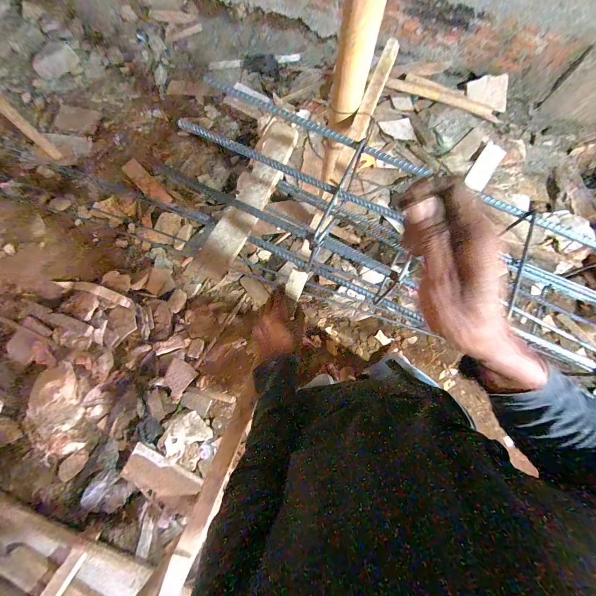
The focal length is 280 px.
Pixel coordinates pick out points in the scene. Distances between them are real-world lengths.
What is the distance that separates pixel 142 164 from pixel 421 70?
1609mm

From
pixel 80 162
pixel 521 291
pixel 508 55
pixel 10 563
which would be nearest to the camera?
pixel 521 291

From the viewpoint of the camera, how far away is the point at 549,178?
56.03 inches

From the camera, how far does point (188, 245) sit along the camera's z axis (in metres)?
1.546

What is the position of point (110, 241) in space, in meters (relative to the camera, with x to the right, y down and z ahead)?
(-1.005, -0.304, 1.522)

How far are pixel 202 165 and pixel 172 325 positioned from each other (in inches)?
36.95

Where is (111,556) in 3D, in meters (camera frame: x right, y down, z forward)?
(-0.704, 0.976, 1.074)

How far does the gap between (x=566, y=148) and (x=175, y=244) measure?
213.9 centimetres

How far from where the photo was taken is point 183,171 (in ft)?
5.374

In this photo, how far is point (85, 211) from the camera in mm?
1564

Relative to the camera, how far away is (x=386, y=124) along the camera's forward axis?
137.5 centimetres

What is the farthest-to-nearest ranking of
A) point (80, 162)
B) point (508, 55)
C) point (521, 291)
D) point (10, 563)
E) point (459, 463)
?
point (80, 162), point (508, 55), point (10, 563), point (521, 291), point (459, 463)

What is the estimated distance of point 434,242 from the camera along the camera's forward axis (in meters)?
0.209

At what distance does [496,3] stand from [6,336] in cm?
287.3

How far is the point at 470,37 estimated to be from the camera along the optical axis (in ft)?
4.795

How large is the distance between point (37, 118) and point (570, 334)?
8.491ft

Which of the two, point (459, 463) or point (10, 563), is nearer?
point (459, 463)

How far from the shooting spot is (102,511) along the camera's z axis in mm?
1136

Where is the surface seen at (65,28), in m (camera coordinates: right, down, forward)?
(-1.430, -1.657, 1.747)

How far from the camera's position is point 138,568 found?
3.555ft

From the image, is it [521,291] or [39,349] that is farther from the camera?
[39,349]

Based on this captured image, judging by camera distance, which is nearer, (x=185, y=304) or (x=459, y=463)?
(x=459, y=463)

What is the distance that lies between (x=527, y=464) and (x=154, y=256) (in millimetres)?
1657
